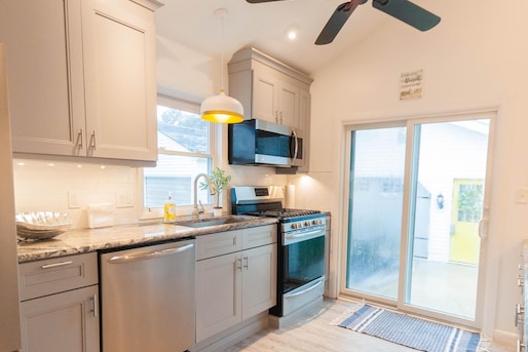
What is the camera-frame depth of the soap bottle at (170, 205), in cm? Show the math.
Opposite edges: (169, 193), (169, 221)
Actual size across the view ≈ 23.5 cm
Size in the image = 221 − 193 = 28 px
Focal length ≈ 320 px
Depth = focal length × actual size / size in the image = 320 × 23.5 / 28 = 268.6 cm
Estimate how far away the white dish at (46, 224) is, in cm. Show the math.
Opposite edges: (16, 227), (70, 224)
Actual size across the view ≈ 29.3 cm
Size in the image = √((70 − 16)² + (227 − 224)²) = 54 px
Depth = focal length × actual size / size in the image = 320 × 29.3 / 54 = 173.6 cm
